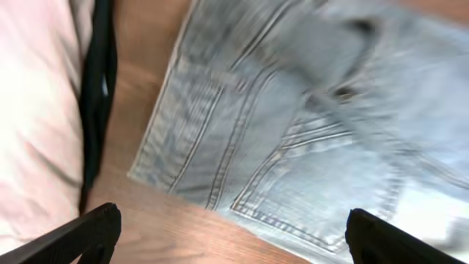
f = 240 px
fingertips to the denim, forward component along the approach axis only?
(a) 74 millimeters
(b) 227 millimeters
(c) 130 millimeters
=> c
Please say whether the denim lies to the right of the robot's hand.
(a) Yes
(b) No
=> a
